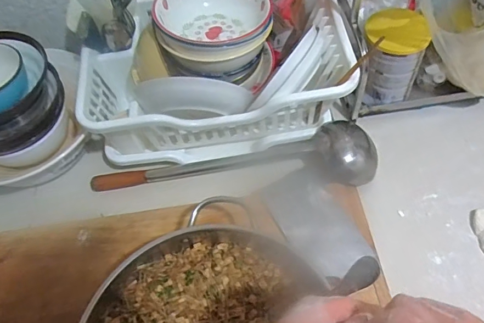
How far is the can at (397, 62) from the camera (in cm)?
69.0
